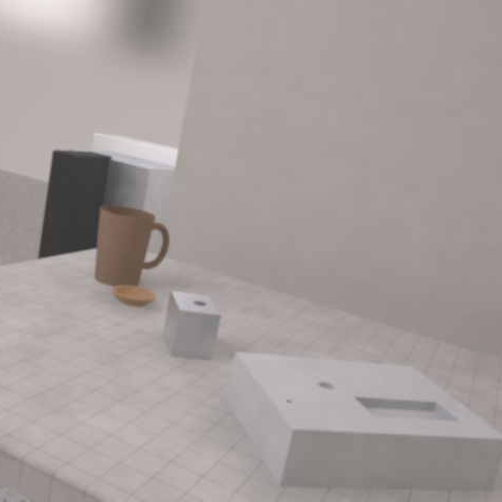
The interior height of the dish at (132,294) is 0.4 inches.
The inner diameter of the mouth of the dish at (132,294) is 1.8 inches.
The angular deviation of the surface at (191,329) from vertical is 0 deg.
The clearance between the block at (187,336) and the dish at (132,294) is 3.1 inches.
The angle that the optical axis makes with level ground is 11 deg.
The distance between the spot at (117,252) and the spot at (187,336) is 9.2 inches.
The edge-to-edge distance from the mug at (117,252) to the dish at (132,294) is 1.2 inches.
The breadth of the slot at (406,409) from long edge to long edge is 1.3 inches.
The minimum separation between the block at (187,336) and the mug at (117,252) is 6.4 inches.
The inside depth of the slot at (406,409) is 0.4 inches.
